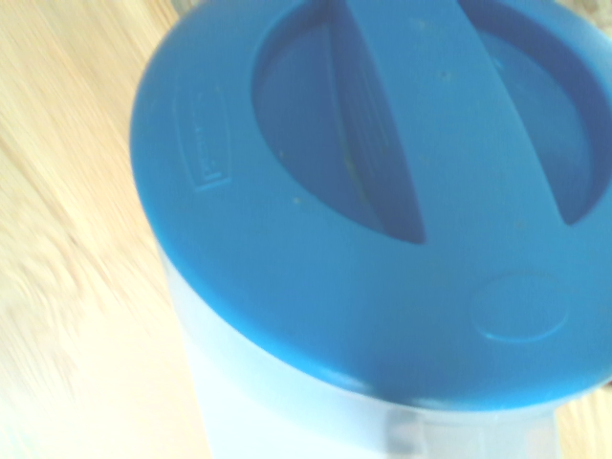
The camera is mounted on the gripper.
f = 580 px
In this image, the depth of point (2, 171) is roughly three hundred sixteen millimetres.
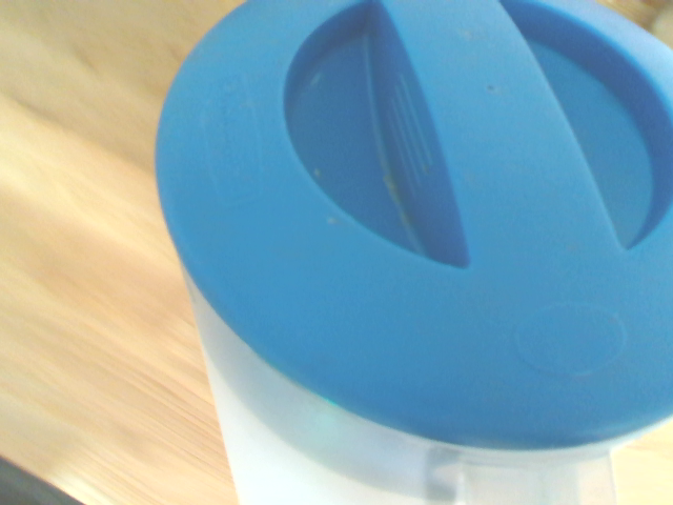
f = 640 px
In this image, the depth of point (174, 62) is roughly four hundred forty-five millimetres.
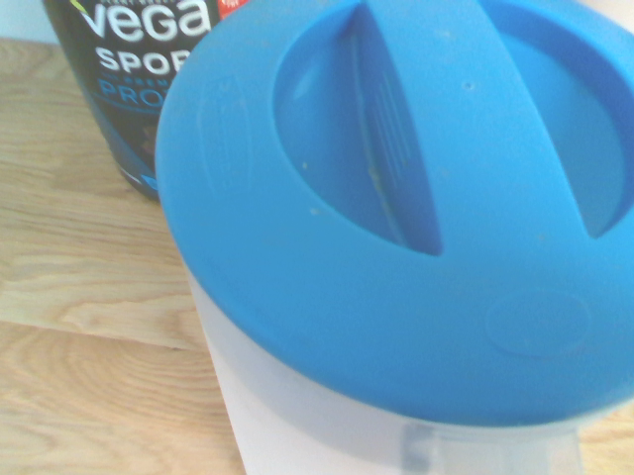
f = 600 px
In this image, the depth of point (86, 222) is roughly three hundred eighty-three millimetres.
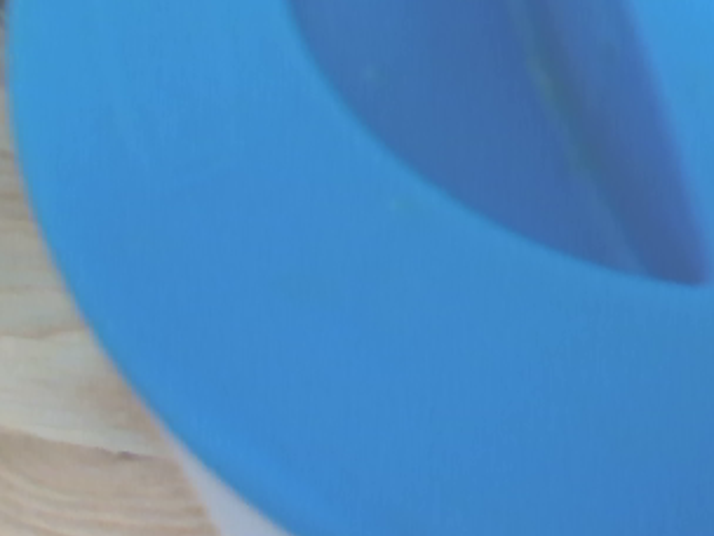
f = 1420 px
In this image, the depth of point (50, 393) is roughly three hundred forty-seven millimetres.
